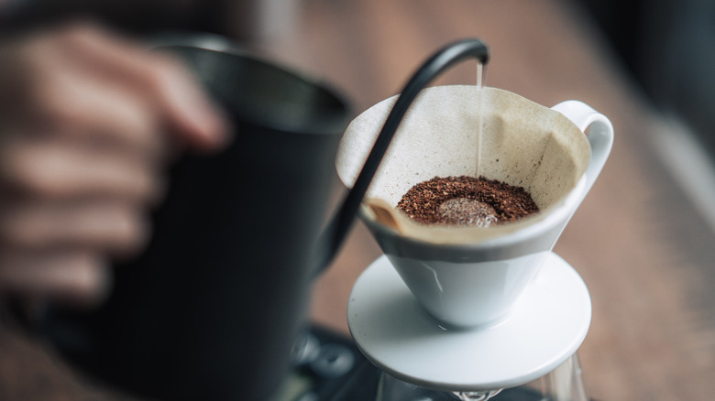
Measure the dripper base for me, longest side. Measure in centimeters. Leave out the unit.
10.6
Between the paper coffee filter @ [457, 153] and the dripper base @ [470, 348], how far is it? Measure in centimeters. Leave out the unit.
8.7
